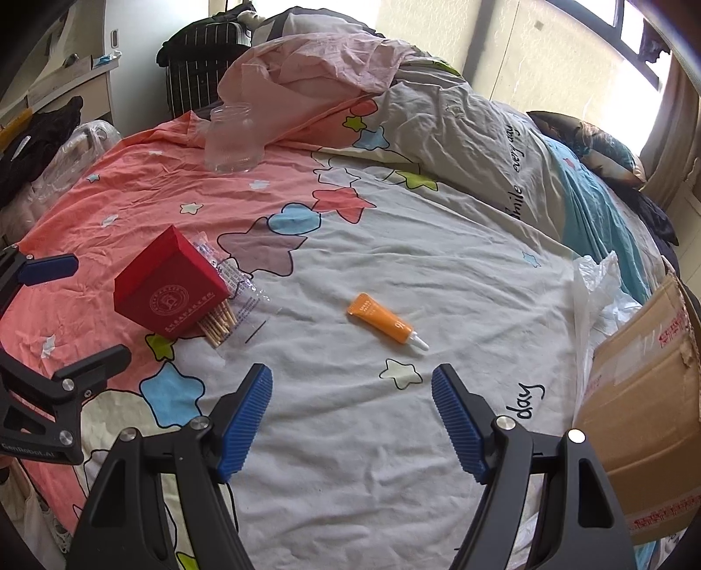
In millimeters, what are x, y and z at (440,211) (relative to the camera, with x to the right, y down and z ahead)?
(124, -123, 348)

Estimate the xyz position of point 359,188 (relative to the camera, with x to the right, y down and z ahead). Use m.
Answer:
(0.011, -0.154, 0.352)

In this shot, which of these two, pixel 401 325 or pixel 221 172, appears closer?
pixel 401 325

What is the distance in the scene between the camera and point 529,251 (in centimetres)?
34.2

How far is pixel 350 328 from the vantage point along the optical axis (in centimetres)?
22.3

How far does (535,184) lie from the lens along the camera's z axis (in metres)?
0.358

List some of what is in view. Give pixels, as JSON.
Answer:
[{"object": "open cardboard box", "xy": [640, 421]}, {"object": "white plastic bag", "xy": [600, 290]}]

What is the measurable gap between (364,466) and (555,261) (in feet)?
1.332

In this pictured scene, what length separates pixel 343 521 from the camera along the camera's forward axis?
13.4 centimetres

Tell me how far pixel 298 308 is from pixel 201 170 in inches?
12.15

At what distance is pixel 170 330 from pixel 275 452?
12.4 centimetres

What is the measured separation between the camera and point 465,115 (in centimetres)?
35.5

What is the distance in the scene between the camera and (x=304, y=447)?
163 millimetres

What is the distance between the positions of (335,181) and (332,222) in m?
0.097

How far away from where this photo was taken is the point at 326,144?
0.405 m

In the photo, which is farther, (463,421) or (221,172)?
(221,172)

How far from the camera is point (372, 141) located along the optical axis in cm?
38.4

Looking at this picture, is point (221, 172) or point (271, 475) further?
point (221, 172)
